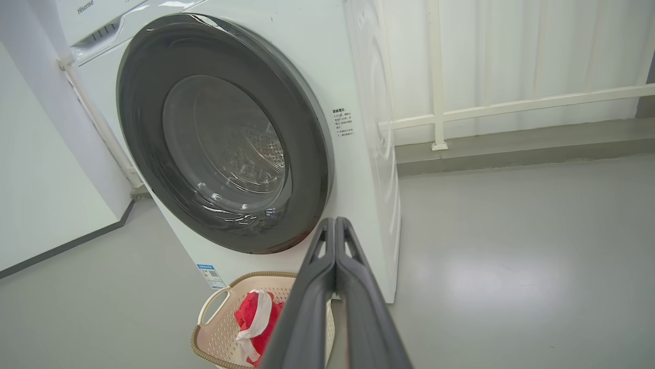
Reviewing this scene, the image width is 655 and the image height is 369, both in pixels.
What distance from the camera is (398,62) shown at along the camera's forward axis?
4.084ft

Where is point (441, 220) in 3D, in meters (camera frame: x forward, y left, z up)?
(0.933, -0.439, -0.055)

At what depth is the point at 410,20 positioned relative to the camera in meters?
1.141

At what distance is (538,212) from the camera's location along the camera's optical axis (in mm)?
831

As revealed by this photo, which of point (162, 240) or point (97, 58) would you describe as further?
point (162, 240)

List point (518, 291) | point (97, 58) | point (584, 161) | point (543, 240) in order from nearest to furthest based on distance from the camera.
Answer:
1. point (97, 58)
2. point (518, 291)
3. point (543, 240)
4. point (584, 161)

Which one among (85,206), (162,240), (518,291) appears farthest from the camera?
(85,206)

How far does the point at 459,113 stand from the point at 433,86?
185 mm

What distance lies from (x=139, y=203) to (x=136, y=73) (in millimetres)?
2079

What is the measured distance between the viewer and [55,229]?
1553 millimetres

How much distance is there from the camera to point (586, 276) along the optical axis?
23.18 inches

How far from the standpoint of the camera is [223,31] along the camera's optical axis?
363 millimetres

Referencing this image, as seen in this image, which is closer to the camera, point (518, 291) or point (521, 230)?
point (518, 291)

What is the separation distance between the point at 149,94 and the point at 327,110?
369mm

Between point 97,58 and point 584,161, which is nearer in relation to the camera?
point 97,58

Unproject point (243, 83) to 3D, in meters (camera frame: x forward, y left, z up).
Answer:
(0.421, 0.136, 0.206)

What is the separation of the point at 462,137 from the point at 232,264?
1.331m

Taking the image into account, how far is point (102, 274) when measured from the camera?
121.8cm

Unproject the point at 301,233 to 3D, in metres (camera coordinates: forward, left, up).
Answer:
(0.540, 0.051, -0.060)

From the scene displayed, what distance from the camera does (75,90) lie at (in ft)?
5.613

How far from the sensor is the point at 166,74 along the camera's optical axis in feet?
1.509

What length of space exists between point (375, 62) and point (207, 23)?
14.66 inches

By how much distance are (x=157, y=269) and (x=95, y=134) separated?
1439mm
